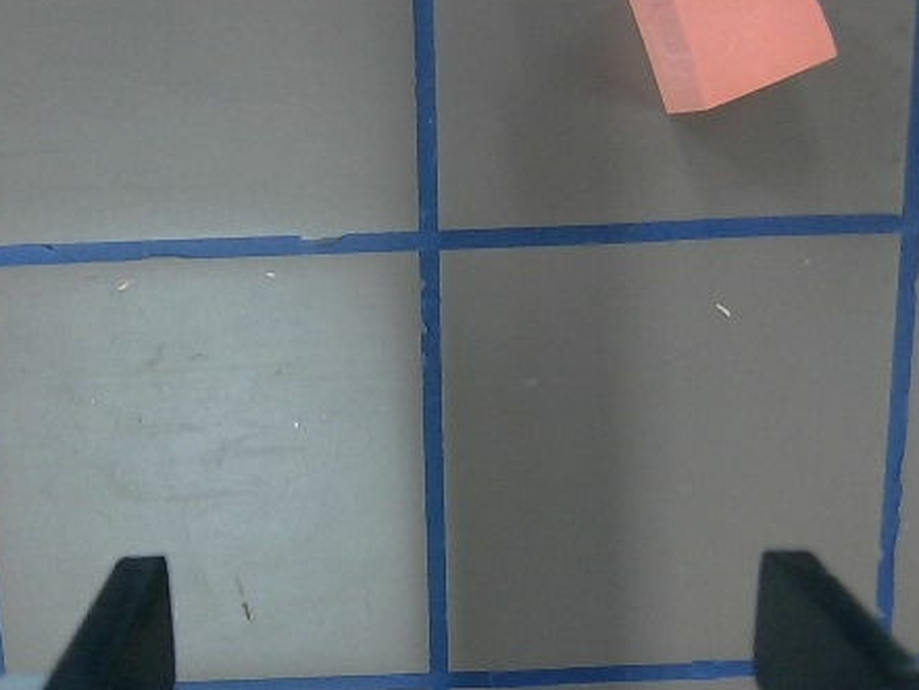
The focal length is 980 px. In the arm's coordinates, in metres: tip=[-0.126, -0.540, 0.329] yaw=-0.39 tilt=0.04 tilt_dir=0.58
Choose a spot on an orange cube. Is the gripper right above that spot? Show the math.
Orange cube: at (730, 17)
Where the gripper would land: (416, 296)
Offset right in the picture ≈ 0.132 m
Offset up in the picture ≈ 0.126 m
Picture right, in the arm's axes = (cos(yaw), sin(yaw)) = (cos(-0.39), sin(-0.39)) = (0.925, -0.380)
Picture up, in the arm's axes = (-sin(yaw), cos(yaw)) = (0.380, 0.925)
Move = offset right × picture right + offset up × picture up = 0.132 × (0.925, -0.380) + 0.126 × (0.380, 0.925) = (0.170, 0.066) m
Goal = tip + move = (-0.126, -0.540) + (0.170, 0.066) = (0.044, -0.474) m
Length of the move = √(0.170² + 0.066²) = 0.182 m
Lined up (within 0.02 m)? 0.182 ≥ 0.02, so no
